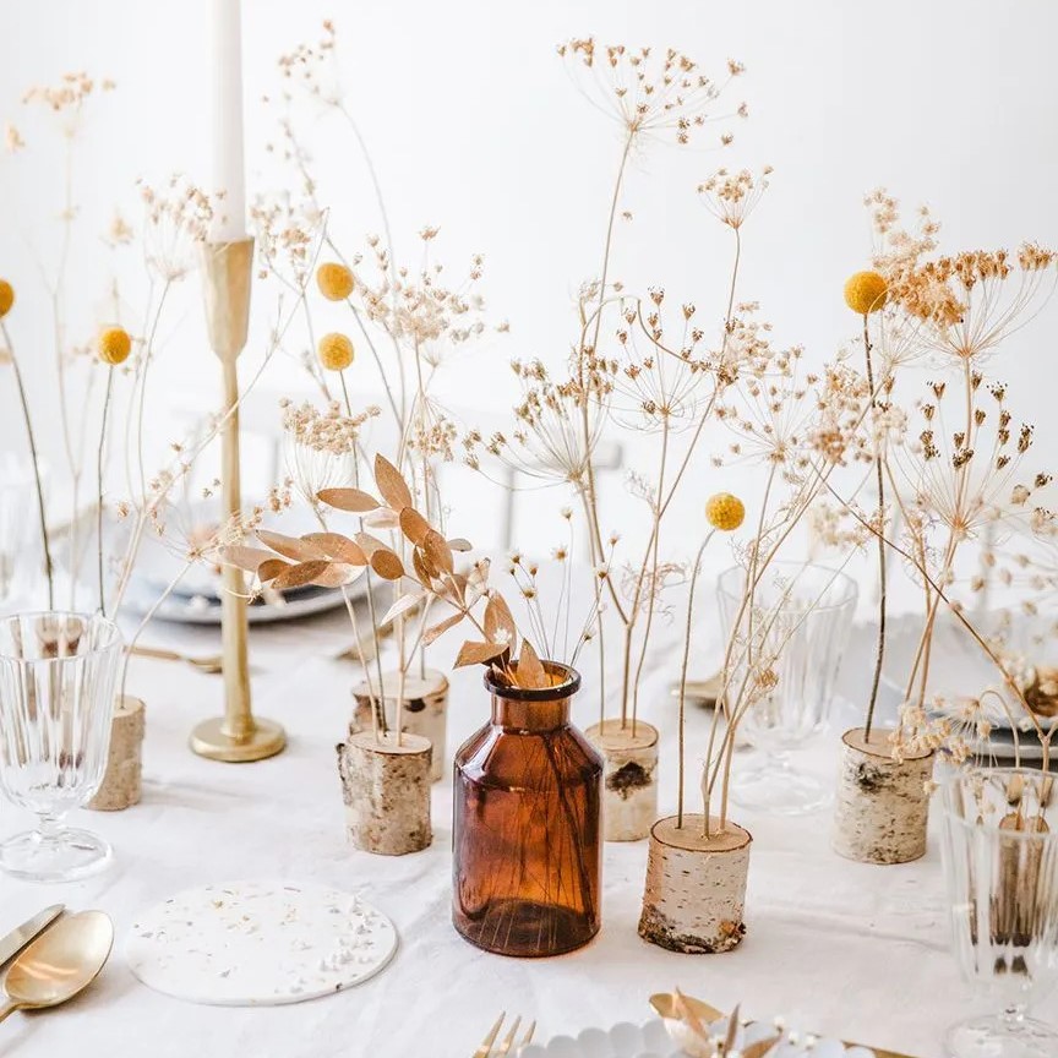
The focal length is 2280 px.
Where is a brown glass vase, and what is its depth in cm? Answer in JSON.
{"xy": [528, 825], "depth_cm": 113.6}
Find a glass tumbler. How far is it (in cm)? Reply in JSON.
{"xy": [783, 675], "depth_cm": 131.2}
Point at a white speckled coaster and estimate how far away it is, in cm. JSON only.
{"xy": [257, 943], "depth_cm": 114.6}
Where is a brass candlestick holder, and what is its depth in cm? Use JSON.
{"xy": [235, 628], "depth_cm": 136.7}
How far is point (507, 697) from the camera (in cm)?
112.8
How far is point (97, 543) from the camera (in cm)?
169.2
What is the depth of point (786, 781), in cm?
136.1
